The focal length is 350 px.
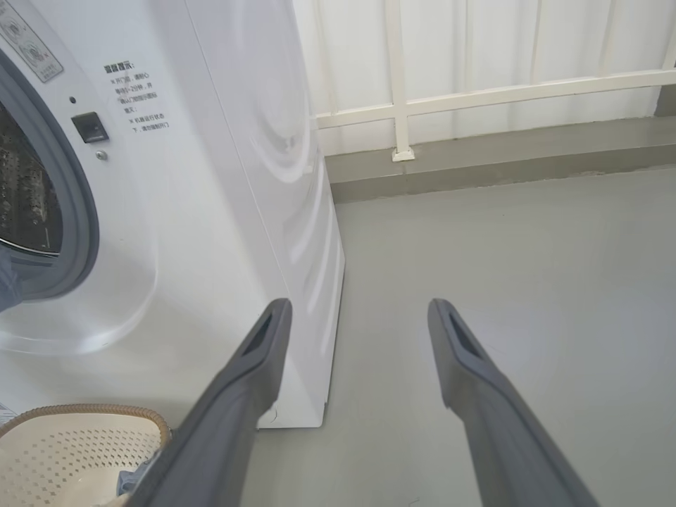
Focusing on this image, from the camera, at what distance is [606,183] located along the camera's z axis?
31.48 inches

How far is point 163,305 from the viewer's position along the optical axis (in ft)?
1.103

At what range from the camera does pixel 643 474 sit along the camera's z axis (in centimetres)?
34.7

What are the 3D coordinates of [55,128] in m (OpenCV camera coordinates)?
(-0.219, -0.097, 0.264)

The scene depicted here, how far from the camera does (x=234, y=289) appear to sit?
31.2 cm

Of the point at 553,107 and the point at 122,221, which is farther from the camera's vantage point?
the point at 553,107

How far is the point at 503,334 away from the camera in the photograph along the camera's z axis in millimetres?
534

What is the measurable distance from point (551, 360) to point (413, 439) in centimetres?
22.9

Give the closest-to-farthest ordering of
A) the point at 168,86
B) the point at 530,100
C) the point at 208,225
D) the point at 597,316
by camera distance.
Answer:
the point at 168,86, the point at 208,225, the point at 597,316, the point at 530,100

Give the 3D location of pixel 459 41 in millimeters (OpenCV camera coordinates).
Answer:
(297, -519, 824)

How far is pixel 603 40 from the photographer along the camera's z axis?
0.793 m

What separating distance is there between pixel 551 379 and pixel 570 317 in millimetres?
128

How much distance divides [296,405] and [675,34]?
1.183 m

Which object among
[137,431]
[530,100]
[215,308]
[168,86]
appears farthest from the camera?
[530,100]

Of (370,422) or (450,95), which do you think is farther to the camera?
(450,95)

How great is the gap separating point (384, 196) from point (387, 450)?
0.668 metres

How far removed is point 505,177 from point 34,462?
1060 mm

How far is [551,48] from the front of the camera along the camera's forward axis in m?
0.817

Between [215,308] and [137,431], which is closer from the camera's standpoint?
[215,308]

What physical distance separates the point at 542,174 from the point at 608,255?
1.090 feet

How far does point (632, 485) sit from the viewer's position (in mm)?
343

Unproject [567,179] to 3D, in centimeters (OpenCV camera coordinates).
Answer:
(58.4, -18.9, 85.2)

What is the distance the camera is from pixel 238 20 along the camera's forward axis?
294 mm
